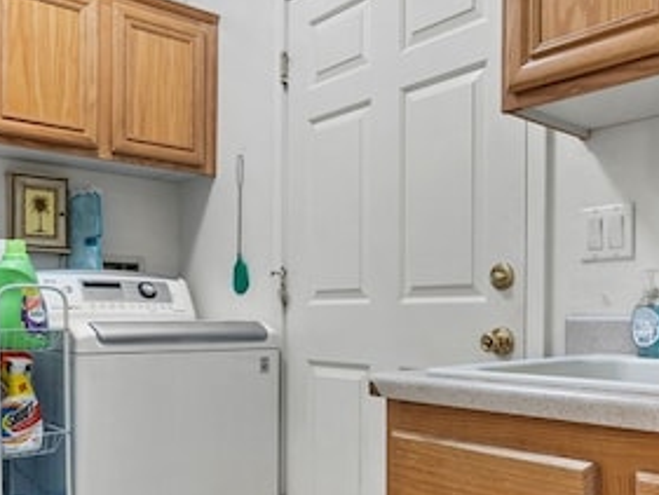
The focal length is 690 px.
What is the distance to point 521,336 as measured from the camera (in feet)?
5.52

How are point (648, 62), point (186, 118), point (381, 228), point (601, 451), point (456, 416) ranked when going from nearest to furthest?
point (601, 451) < point (456, 416) < point (648, 62) < point (381, 228) < point (186, 118)

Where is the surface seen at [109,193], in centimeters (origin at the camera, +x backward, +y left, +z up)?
(-275, 88, 20)

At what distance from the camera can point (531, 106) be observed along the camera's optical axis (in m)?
1.40

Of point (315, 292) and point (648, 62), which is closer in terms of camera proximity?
point (648, 62)

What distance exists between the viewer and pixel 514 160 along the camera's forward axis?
1.74m

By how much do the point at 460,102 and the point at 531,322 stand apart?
2.01 ft

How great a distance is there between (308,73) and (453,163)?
2.30 feet

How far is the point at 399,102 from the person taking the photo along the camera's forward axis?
2.03 metres

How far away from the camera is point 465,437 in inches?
39.5

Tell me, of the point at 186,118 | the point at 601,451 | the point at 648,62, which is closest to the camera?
the point at 601,451

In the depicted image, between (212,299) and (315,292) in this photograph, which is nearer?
(315,292)

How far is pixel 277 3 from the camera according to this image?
8.18 feet

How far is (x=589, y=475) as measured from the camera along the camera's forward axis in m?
0.85

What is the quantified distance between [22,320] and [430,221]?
3.74ft

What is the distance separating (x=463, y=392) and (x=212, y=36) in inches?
83.4

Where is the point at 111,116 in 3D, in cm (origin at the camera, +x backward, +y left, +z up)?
(-245, 76, 45)

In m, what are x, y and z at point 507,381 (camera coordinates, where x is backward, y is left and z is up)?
(-1.02, -0.26, -0.20)

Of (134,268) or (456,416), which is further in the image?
(134,268)

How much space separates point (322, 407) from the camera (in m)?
2.19

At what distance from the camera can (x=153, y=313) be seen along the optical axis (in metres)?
2.41

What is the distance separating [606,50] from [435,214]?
728 mm

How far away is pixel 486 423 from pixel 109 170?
213cm
